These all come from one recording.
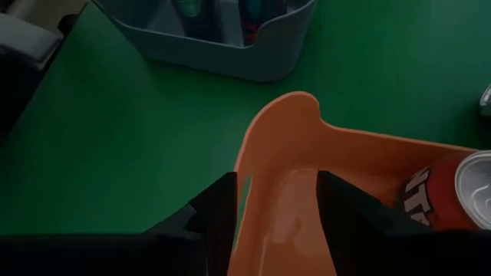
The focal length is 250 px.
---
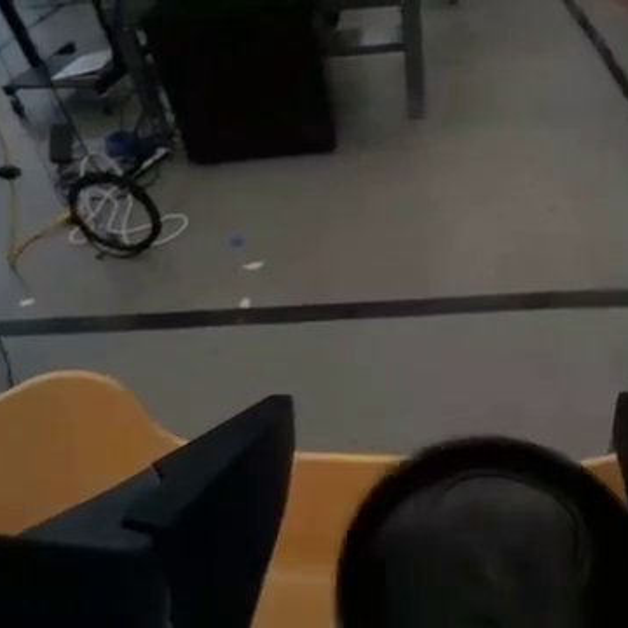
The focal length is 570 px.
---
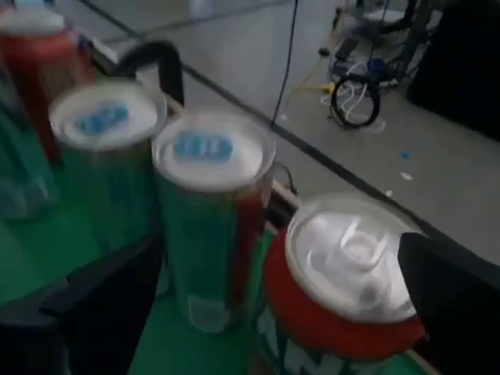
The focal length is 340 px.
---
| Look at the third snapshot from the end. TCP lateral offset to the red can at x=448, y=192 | 10.5 centimetres right. |
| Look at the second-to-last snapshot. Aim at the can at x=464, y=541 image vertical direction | Down. |
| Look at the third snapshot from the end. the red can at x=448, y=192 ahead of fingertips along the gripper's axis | 2.8 centimetres. |
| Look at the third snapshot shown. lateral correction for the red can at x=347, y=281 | 2.5 centimetres right. |
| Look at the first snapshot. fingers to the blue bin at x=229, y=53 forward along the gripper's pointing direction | 19.9 centimetres. |
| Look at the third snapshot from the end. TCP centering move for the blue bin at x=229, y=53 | 3.1 centimetres left; 4.8 centimetres up. |
